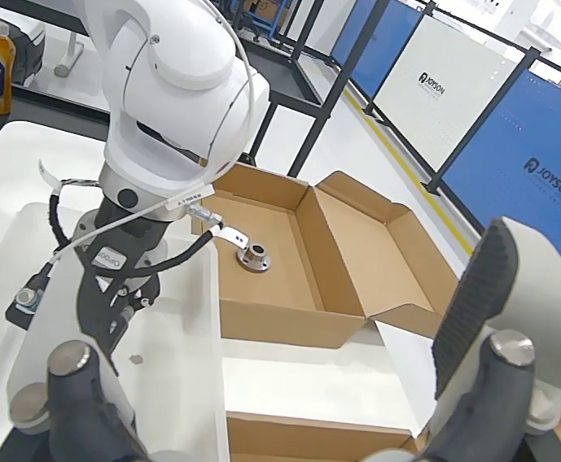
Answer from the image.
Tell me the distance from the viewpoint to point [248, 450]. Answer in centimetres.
39.1 cm

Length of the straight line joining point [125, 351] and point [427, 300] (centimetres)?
47.3 cm

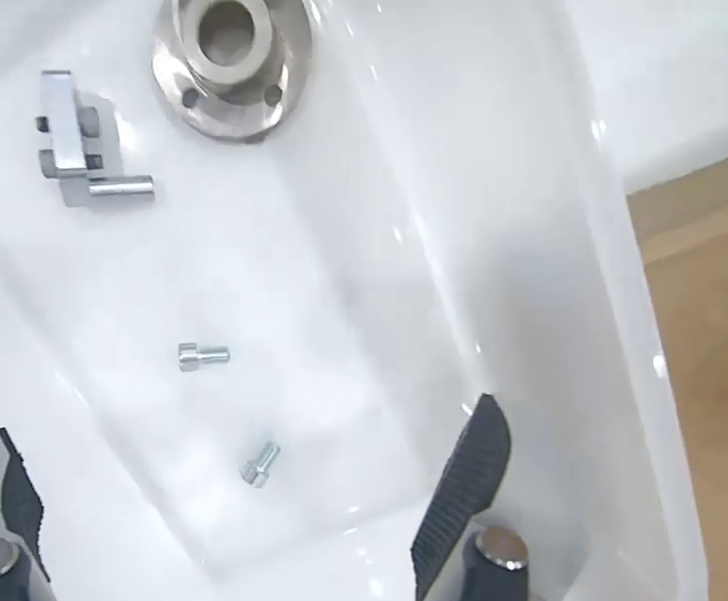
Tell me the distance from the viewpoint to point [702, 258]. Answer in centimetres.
22.2 cm

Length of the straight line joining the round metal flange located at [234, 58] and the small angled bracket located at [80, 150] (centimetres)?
6.6 cm

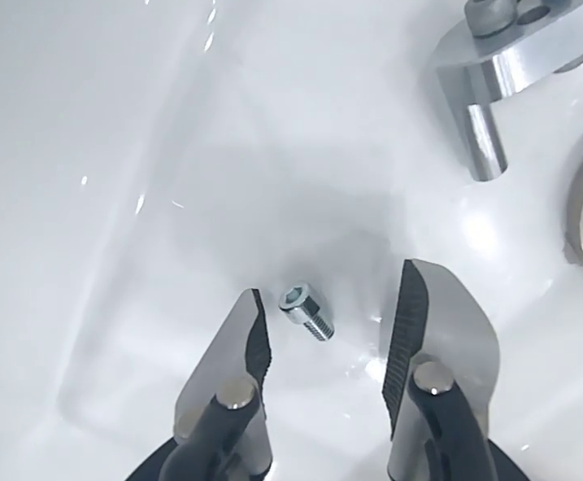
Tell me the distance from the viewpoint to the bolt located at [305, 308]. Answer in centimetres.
12.6 cm

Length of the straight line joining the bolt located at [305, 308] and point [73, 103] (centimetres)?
8.7 cm

